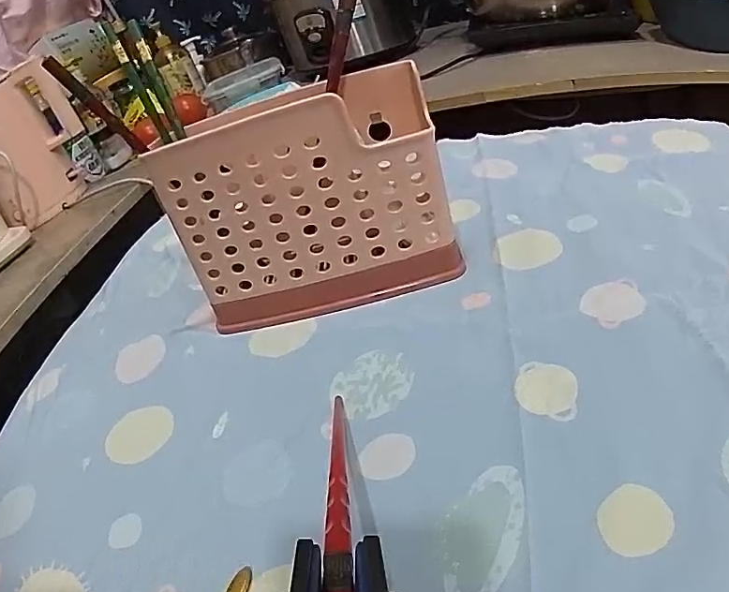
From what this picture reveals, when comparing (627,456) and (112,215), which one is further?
(112,215)

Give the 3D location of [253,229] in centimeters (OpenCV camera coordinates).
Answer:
(-7.3, -4.5, 38.1)

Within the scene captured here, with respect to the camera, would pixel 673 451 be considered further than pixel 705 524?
Yes

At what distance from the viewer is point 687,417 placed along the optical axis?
248 mm

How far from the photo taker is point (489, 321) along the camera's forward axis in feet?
1.14

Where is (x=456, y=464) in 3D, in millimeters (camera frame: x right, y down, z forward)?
(45, 79, 268)

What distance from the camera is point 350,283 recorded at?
15.79 inches

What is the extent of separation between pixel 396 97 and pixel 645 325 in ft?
0.73

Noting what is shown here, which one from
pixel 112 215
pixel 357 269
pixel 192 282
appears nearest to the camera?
pixel 357 269

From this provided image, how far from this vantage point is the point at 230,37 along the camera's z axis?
47.74 inches

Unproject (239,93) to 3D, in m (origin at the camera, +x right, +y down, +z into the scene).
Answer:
(-0.207, -0.356, 0.944)

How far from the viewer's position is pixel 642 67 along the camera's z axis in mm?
665

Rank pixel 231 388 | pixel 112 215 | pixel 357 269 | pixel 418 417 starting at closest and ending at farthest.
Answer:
pixel 418 417 < pixel 231 388 < pixel 357 269 < pixel 112 215

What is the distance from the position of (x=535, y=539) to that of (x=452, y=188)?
0.36 meters

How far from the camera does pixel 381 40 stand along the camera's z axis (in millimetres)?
1001

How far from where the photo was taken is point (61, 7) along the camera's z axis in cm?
114.6

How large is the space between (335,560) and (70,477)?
30.2 centimetres

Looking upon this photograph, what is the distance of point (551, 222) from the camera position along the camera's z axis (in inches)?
16.87

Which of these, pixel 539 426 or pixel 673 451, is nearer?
pixel 673 451

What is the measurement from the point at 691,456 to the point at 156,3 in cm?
149.1

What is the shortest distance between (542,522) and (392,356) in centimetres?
14.5

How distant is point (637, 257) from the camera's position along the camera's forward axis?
1.196 ft

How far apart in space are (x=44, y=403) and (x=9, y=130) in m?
0.54
